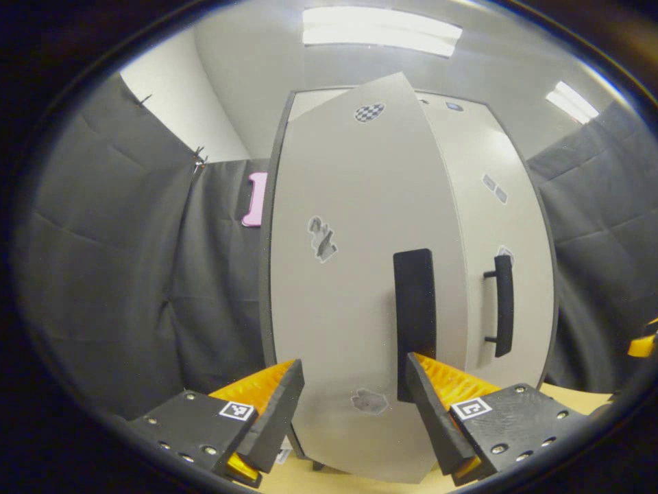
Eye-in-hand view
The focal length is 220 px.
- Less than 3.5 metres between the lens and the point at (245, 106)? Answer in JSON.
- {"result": true}
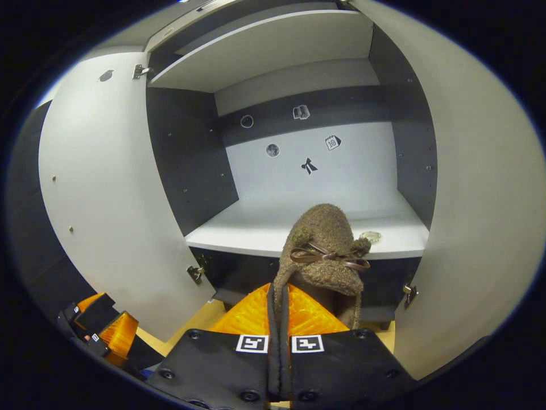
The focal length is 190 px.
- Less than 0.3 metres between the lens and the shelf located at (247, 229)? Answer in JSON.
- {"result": false}
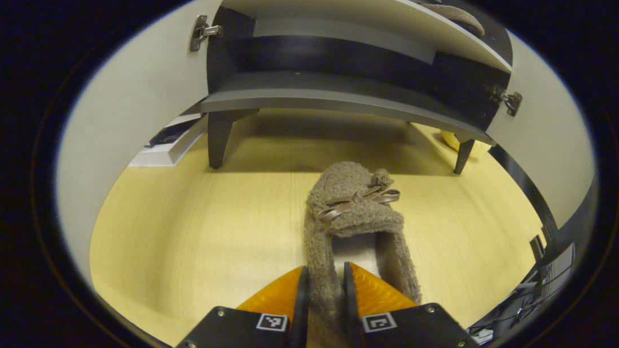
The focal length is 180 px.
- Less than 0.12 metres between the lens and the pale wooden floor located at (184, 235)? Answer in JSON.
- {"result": false}
